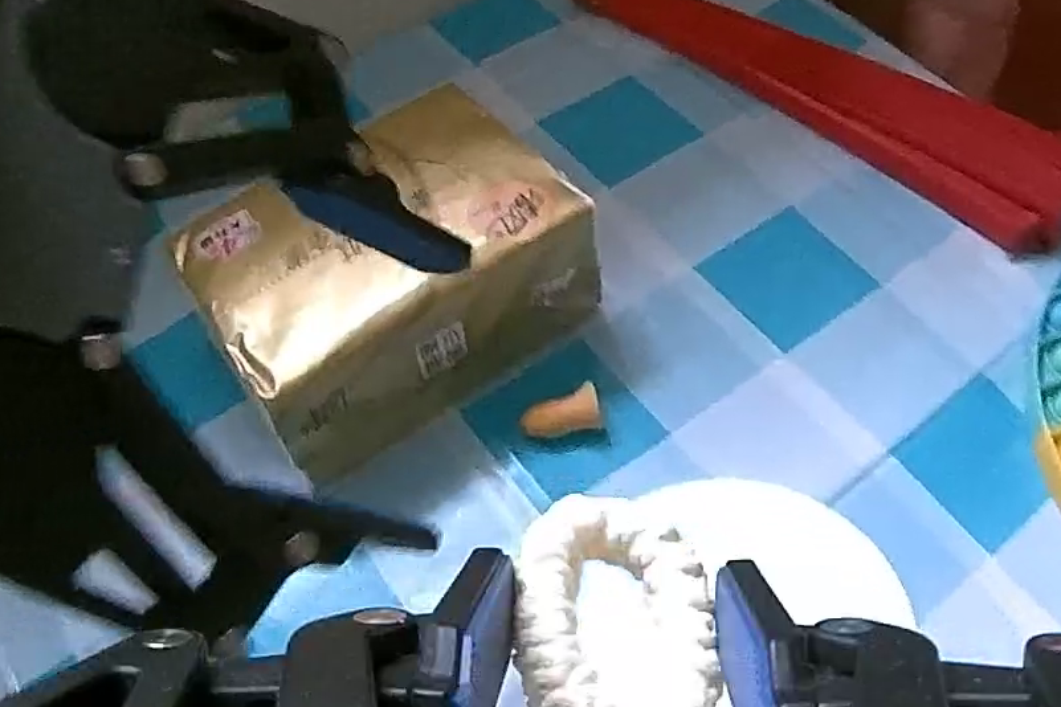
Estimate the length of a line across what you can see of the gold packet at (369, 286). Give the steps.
Real size ≈ 12.6 cm
Edge pixels: (235, 366), (559, 175)
Size in pixels = sqrt((559 - 235)^2 + (366 - 175)^2) = 376 px
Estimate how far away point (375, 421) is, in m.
0.324
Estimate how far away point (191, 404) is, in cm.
35.2
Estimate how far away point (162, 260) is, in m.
0.393
